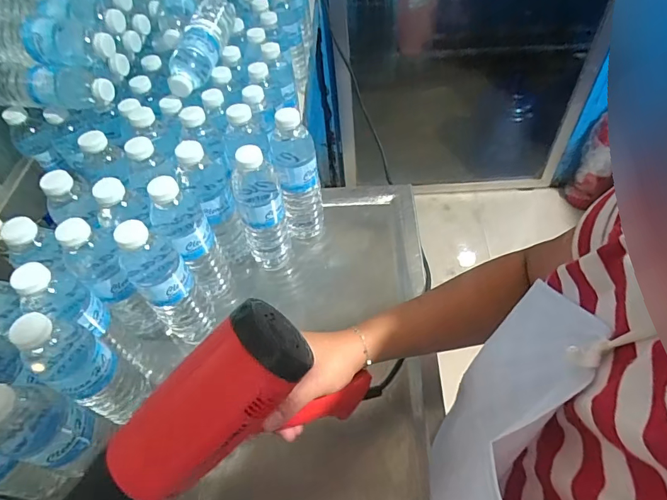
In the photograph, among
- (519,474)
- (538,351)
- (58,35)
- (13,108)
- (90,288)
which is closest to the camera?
(519,474)

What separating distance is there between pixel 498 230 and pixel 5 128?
178.2 cm

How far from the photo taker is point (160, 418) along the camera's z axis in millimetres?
286

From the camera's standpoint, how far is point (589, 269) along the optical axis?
259 millimetres

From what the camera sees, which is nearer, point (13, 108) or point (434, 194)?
point (13, 108)

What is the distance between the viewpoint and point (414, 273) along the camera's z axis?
24.71 inches

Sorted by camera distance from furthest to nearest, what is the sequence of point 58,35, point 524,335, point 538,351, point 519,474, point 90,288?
point 58,35
point 90,288
point 524,335
point 538,351
point 519,474

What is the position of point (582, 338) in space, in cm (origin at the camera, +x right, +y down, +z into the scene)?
(13.9, 4.9, 23.7)

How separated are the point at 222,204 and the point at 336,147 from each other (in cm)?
137.2

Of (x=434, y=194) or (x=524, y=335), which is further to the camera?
(x=434, y=194)

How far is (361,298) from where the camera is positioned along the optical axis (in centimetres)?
62.1

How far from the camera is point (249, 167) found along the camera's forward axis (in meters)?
0.501

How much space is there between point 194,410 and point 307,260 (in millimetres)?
395

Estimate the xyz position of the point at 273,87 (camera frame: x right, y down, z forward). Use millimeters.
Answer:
(-102, -280, 739)

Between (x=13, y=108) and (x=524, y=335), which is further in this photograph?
(x=13, y=108)

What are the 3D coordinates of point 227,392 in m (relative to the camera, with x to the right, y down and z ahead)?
(-0.070, 0.094, 0.285)

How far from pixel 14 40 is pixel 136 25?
18.9 centimetres

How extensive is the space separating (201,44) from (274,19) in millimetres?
219

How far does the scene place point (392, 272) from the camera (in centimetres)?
64.6

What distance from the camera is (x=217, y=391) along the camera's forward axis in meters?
0.284

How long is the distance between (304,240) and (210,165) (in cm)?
19.8

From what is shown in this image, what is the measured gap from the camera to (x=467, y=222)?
190.9 cm

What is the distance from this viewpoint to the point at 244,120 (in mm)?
549
